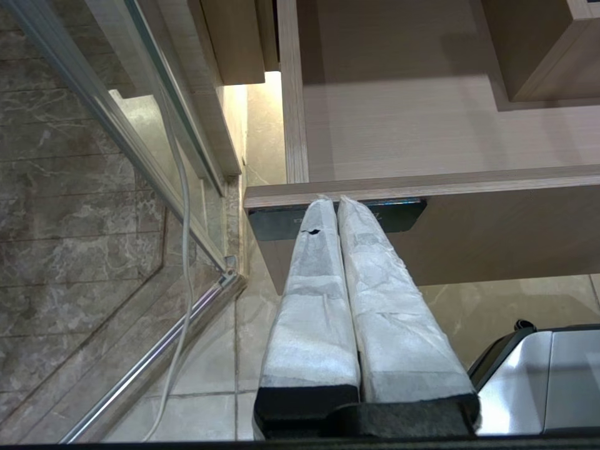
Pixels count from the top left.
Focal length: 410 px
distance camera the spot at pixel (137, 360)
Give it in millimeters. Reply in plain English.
The spot at pixel (137, 360) appears at a camera distance of 570 millimeters.

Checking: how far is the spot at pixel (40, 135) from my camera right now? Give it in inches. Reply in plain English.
The spot at pixel (40, 135) appears at a camera distance of 28.7 inches.

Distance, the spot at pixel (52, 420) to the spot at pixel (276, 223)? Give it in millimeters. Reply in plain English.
The spot at pixel (276, 223) lies at a distance from the spot at pixel (52, 420) of about 531 millimeters.

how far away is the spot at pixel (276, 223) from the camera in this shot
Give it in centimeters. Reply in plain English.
The estimated depth of the spot at pixel (276, 223) from the camera is 23.0 centimeters.

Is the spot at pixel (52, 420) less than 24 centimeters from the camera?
no

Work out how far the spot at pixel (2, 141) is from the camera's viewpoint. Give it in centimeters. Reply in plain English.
The spot at pixel (2, 141) sits 72.5 centimeters from the camera.

